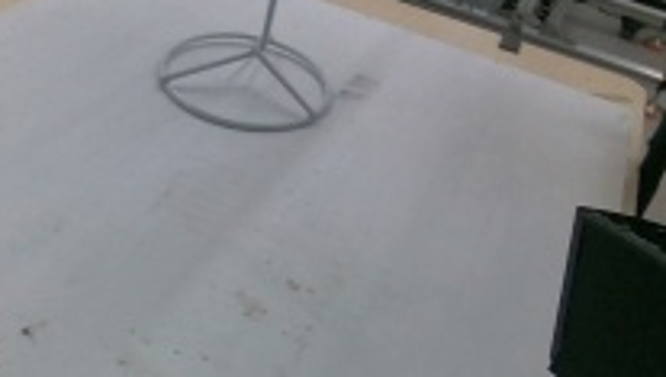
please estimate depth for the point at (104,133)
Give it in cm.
Roughly 45.8 centimeters.
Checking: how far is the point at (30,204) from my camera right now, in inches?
The depth is 15.2 inches.
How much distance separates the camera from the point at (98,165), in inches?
It's roughly 16.9 inches from the lens.
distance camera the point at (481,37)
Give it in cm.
73.3 centimeters from the camera.
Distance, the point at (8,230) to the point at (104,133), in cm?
Looks like 11.3 centimeters.
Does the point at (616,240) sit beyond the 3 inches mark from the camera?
Yes.
